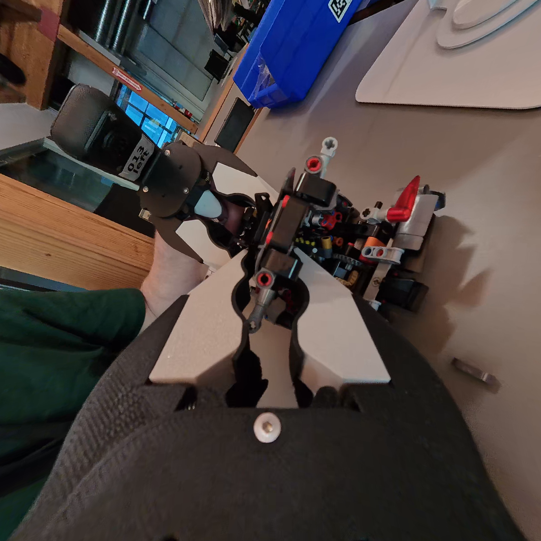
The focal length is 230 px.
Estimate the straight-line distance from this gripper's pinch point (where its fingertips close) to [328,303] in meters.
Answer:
0.073

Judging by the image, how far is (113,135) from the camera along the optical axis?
15.6cm

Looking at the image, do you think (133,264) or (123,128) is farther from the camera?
(133,264)

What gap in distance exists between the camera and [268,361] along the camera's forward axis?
0.225 metres

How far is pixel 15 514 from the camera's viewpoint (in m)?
0.207

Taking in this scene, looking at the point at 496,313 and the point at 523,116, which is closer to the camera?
the point at 496,313

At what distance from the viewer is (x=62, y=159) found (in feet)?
12.191

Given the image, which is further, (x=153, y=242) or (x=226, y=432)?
(x=153, y=242)

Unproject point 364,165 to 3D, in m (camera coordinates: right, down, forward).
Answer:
(0.092, -0.102, 0.221)

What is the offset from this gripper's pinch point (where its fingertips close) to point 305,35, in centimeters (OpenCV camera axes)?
(5.5, -35.5, 20.5)

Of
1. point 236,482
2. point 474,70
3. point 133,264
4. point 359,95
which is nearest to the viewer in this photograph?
point 236,482

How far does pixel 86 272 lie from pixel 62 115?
0.693 m

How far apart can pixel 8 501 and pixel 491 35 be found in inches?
21.86

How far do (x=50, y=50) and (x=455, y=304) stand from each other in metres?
5.860

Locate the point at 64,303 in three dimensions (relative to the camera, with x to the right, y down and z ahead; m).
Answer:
(-0.322, 0.051, 0.356)

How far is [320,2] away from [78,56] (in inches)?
245.10

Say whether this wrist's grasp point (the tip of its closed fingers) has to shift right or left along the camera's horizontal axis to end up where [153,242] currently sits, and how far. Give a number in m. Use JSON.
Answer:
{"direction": "left", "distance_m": 0.423}

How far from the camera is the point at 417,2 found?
243mm

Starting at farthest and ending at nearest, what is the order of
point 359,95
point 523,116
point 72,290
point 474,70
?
1. point 72,290
2. point 359,95
3. point 474,70
4. point 523,116

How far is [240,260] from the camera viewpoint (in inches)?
4.57

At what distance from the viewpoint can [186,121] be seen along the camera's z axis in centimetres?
434.7

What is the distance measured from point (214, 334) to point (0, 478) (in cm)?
32.9

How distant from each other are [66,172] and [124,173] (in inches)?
193.43

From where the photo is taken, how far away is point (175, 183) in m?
0.214

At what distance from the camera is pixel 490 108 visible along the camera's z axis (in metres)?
0.145

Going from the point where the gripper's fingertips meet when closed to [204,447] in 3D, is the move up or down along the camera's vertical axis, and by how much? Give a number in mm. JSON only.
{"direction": "down", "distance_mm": 51}

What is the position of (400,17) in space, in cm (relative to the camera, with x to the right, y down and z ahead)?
(15.2, -29.6, 26.6)
